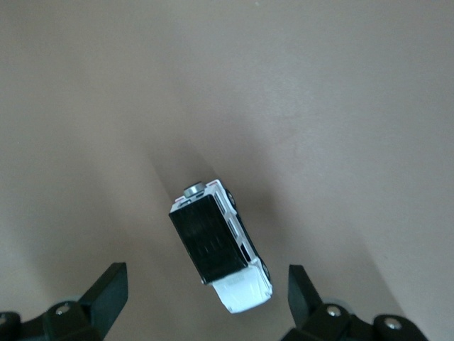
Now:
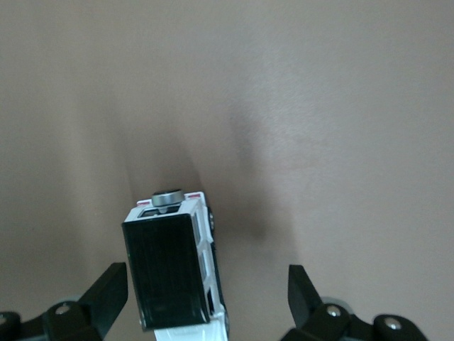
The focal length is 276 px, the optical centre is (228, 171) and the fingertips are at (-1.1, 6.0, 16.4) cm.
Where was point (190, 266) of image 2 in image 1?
[222, 228]
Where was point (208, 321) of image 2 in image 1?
[247, 265]
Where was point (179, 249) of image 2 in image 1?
[211, 217]
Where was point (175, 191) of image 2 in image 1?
[198, 183]
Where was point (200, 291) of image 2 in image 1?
[234, 245]
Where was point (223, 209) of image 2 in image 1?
[238, 188]
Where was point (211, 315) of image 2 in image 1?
[248, 262]
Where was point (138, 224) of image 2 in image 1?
[179, 212]
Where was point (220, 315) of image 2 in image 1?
[256, 261]
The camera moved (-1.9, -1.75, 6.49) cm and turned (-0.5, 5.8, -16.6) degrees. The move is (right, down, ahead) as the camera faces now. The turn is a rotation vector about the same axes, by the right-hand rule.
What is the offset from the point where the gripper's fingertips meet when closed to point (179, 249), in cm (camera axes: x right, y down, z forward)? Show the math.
Same point in image 1: (211, 217)
Lens distortion: small
Without the rotation = (211, 217) rotated by (0.5, -5.8, 16.6) degrees = (171, 204)
Disparity in y = 204 - 249 = -45 px
Pixels from centre = 204 - 171 = 33 px
Depth = (focal length * move down - pixels from centre * move ahead) / disparity = (276 * (-1.75) - 33 * 6.49) / (-45) = (-483 - 214.17) / (-45) = -697.17 / (-45) = 15.5 cm
Right of the camera = (x - centre x) * depth / focal length = (179 - 228) * 15.5 / 276 = -2.8 cm
Down from the camera = (y - centre y) * depth / focal length = (249 - 171) * 15.5 / 276 = 4.4 cm
From the fingertips = (right, down, depth) - fingertips = (-2.8, 4.4, 15.5) - (-1.1, 6.0, 16.4) = (-1.7, -1.6, -0.9) cm
Between the fingers? maybe
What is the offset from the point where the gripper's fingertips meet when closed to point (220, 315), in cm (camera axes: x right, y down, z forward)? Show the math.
Same point in image 1: (256, 261)
Lens distortion: small
Without the rotation = (256, 261) rotated by (0.5, -5.8, 16.6) degrees = (202, 259)
Disparity in y = 259 - 315 = -56 px
Pixels from centre = 259 - 171 = 88 px
Depth = (focal length * move down - pixels from centre * move ahead) / disparity = (276 * (-1.75) - 88 * 6.49) / (-56) = (-483 - 571.12) / (-56) = -1054.12 / (-56) = 18.8 cm
Right of the camera = (x - centre x) * depth / focal length = (220 - 228) * 18.8 / 276 = -0.5 cm
Down from the camera = (y - centre y) * depth / focal length = (315 - 171) * 18.8 / 276 = 9.8 cm
From the fingertips = (right, down, depth) - fingertips = (-0.5, 9.8, 18.8) - (-1.1, 6.0, 16.4) = (0.6, 3.8, 2.4) cm
Between the fingers? no
